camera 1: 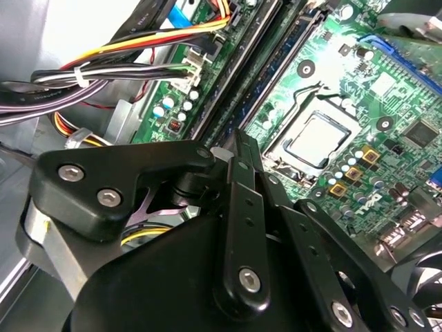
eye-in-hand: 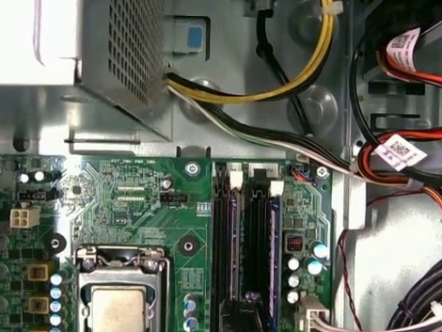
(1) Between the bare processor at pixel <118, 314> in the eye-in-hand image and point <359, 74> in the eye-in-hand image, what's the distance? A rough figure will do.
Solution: 19 cm
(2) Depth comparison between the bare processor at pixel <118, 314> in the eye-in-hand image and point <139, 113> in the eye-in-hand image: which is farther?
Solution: the bare processor at pixel <118, 314> in the eye-in-hand image
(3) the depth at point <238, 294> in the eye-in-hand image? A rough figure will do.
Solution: 20 cm
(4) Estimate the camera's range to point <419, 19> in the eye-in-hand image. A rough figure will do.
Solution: 15 cm
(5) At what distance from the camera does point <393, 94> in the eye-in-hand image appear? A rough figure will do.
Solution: 22 cm
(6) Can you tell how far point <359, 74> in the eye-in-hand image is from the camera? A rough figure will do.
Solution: 22 cm
